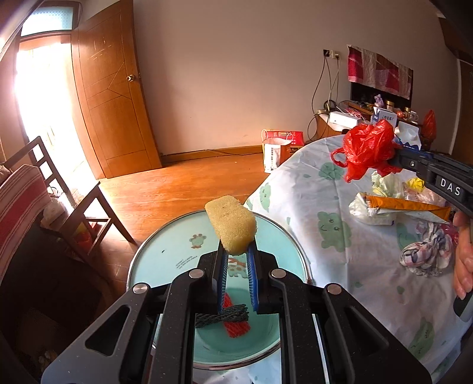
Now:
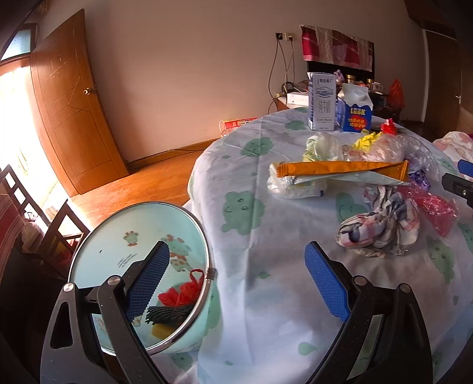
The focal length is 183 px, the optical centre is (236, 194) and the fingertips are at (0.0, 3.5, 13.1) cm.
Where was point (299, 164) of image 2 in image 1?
[384, 199]
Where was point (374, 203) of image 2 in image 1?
[424, 235]
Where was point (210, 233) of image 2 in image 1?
[308, 248]
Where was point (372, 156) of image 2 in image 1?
[425, 196]
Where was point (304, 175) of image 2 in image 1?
[387, 208]
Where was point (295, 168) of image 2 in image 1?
[382, 202]
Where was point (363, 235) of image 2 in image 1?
[419, 258]
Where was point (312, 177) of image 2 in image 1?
[391, 210]
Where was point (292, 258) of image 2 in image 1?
[375, 273]
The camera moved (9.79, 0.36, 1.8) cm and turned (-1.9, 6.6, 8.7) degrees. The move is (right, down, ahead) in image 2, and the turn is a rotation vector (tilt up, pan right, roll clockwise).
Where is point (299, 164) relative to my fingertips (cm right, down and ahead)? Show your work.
In image 1: (384, 199)
Lens distortion: too large to triangulate
Estimated depth ≈ 16.8 cm
Right of the camera ≈ 6.0 cm
Down from the camera ≈ -2.9 cm
From the fingertips = (right, down, depth) - fingertips = (6.0, -2.9, 16.8) - (0.0, 3.5, 13.1) = (6.0, -6.4, 3.7) cm
Would closing now pinch that exact spot? no
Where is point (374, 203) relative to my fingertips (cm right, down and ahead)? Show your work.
In image 1: (424, 235)
Lens distortion: too large to triangulate
Estimated depth ≈ 15.3 cm
Right of the camera ≈ 14.6 cm
Down from the camera ≈ 1.0 cm
From the fingertips = (right, down, depth) - fingertips = (14.6, 1.0, 15.3) - (0.0, 3.5, 13.1) = (14.6, -2.5, 2.2) cm
Would closing now pinch that exact spot? no
